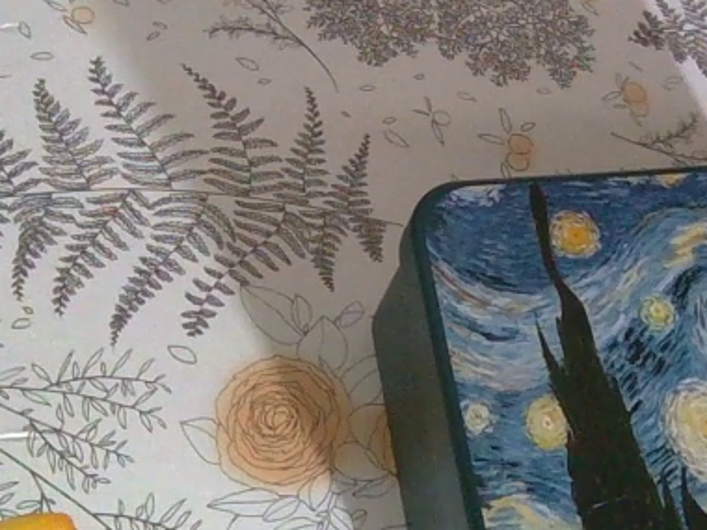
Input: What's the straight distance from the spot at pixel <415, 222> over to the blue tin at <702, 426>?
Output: The distance is about 81 mm.
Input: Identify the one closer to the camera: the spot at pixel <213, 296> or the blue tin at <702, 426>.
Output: It's the blue tin at <702, 426>.
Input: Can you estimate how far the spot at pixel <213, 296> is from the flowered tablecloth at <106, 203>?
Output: Somewhere around 46 mm.
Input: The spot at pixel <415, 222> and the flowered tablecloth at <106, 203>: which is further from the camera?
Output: The flowered tablecloth at <106, 203>, it's more distant.
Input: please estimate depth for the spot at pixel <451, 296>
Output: Roughly 162 mm.
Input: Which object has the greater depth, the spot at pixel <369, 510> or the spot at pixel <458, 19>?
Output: The spot at pixel <458, 19>.
